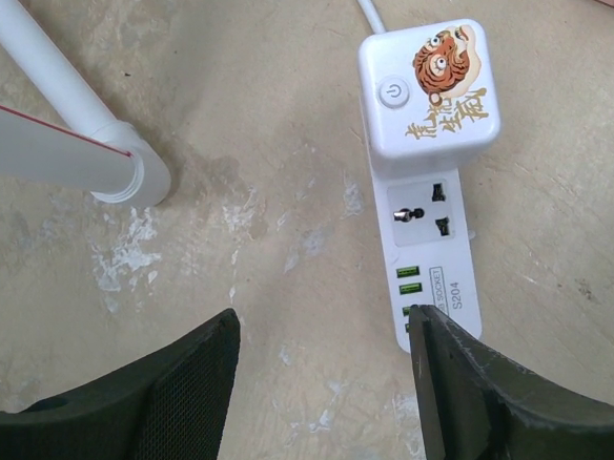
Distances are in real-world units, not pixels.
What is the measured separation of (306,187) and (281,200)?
0.058 feet

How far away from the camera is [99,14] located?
0.307 metres

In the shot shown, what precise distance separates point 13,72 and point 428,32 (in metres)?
0.272

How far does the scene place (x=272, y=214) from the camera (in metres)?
0.290

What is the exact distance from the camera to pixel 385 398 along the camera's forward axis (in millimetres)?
279

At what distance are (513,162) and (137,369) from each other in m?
0.249

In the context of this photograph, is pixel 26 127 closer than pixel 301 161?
Yes

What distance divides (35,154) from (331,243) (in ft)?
0.529

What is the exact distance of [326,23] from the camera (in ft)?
0.942

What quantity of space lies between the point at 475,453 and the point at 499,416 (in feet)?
0.046

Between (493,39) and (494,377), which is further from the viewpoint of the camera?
(493,39)

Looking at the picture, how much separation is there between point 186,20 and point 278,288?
181 millimetres

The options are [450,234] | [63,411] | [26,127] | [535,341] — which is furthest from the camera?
[535,341]

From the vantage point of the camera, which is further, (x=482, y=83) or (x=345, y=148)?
(x=345, y=148)

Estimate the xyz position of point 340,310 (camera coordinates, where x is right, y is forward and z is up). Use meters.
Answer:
(0.021, 0.284, -0.051)

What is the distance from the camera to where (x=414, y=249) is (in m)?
0.248

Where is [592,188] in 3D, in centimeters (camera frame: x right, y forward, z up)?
(17.8, 26.4, 2.6)

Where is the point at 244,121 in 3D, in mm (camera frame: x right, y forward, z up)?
(-39, 293, 69)

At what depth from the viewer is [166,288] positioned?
29.8cm

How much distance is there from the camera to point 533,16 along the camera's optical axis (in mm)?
270

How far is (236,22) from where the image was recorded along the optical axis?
0.295m

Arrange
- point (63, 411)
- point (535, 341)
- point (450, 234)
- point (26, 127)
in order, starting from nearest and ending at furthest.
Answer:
point (63, 411)
point (26, 127)
point (450, 234)
point (535, 341)

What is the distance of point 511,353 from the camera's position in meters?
0.269
